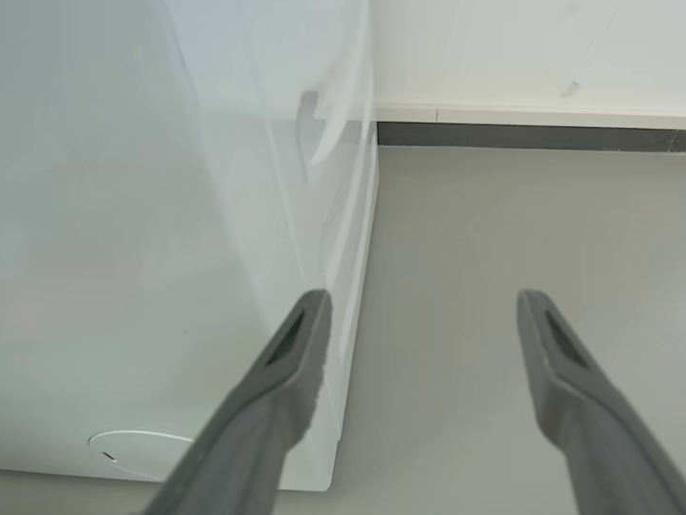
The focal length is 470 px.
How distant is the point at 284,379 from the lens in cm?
8.6

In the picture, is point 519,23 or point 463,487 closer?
point 463,487

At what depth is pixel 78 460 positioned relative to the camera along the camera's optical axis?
404 millimetres

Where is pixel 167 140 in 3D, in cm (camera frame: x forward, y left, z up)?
(16.6, 5.6, 3.8)

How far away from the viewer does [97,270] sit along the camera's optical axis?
21.9 cm

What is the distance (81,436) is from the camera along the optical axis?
1.197 ft

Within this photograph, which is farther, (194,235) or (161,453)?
(161,453)

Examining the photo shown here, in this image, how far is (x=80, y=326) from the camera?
253 millimetres

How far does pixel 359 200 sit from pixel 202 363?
31.6 cm

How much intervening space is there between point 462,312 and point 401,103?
15.64 inches

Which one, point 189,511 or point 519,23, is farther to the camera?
point 519,23

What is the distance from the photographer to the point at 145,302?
23.2cm

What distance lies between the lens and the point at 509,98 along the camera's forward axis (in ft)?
2.45

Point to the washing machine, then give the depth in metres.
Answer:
[95,226], 0.200 metres

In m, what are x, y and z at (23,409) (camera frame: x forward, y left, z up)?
(0.340, 0.211, -0.101)

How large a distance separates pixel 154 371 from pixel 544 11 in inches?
26.62

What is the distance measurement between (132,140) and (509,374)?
440mm

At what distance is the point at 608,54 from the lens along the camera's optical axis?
2.176 feet
